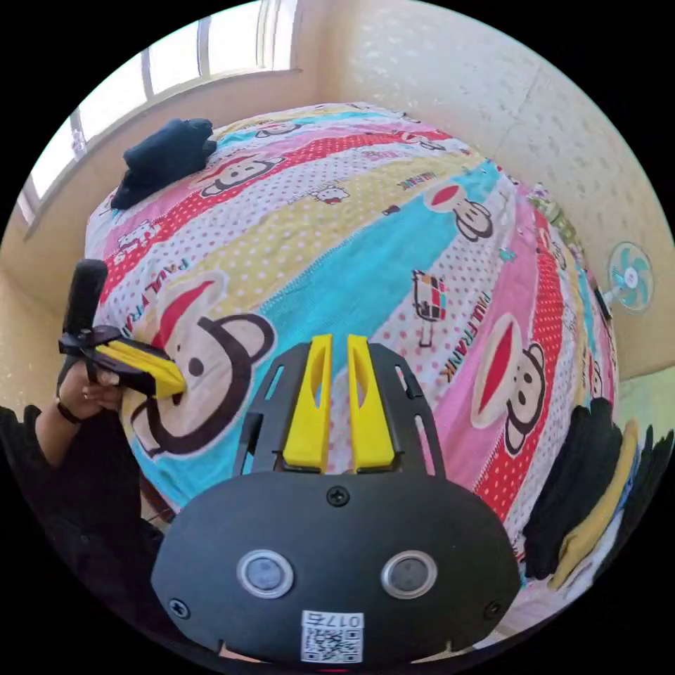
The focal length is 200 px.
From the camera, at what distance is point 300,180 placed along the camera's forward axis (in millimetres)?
284

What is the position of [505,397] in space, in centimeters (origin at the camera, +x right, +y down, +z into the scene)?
(22.7, 7.2, 21.0)

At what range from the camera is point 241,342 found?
19.0 cm

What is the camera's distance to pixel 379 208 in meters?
0.275

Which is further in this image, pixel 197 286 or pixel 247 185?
pixel 247 185

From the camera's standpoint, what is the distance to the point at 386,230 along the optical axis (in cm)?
26.0

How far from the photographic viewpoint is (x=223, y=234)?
0.228m

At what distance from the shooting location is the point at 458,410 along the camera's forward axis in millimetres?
202

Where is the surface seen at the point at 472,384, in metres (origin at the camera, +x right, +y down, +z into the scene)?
(0.166, 0.050, 0.214)

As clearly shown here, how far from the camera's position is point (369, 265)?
0.237 metres

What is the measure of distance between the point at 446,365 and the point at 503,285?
0.721 feet

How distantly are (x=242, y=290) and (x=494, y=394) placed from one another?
0.341 m

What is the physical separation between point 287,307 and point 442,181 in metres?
0.503

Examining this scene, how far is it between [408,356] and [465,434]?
0.384 feet

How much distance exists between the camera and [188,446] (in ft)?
0.494

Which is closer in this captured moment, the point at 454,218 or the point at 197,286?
the point at 197,286

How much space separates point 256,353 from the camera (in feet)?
0.620

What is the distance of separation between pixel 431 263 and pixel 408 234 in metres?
0.058

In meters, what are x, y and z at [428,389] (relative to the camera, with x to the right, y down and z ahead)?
(0.101, 0.050, 0.208)

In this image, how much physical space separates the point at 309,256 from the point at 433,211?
0.265 m
